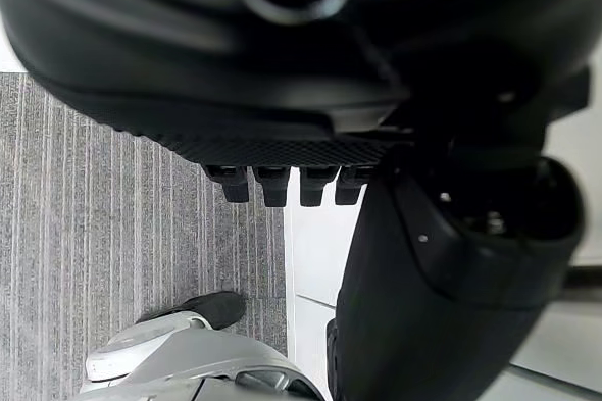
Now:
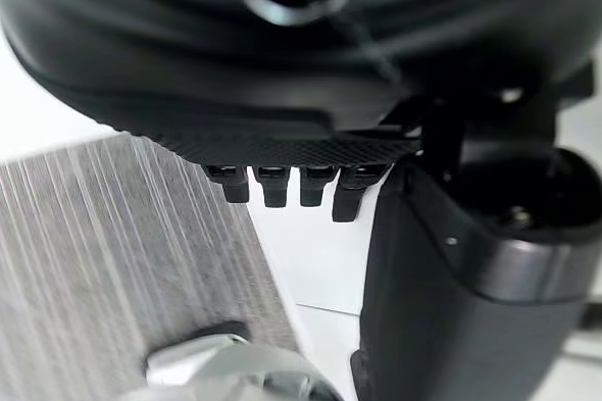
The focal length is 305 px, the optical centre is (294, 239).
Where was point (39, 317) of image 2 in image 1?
[48, 226]
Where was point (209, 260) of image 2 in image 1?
[224, 227]
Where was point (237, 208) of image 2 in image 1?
hidden
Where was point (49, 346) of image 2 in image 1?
[48, 257]
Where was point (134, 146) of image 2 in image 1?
hidden
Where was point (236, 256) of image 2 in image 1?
[251, 232]
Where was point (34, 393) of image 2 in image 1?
[18, 296]
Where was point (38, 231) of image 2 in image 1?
[75, 145]
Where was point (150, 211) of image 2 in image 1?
[184, 162]
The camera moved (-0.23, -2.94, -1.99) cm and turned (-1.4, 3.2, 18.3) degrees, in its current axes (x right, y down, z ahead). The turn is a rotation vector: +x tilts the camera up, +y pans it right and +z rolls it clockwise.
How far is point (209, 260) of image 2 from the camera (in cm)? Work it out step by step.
Match in image 1: (224, 227)
Lens distortion: small
Corrected for the turn = (224, 227) rotated by (1.4, -3.2, -18.3) degrees = (205, 245)
Disparity in y = 245 − 260 = -15 px
Pixels from centre = 245 − 239 = 6 px
Depth = (focal length × move down − pixels from centre × move ahead) / disparity = (305 × (-2.94) − 6 × (-1.99)) / (-15) = (-896.7 − (-11.94)) / (-15) = -884.76 / (-15) = 59.0 cm
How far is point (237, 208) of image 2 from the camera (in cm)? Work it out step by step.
Match in image 1: hidden, so can't triangulate
Depth ≈ 62.4 cm
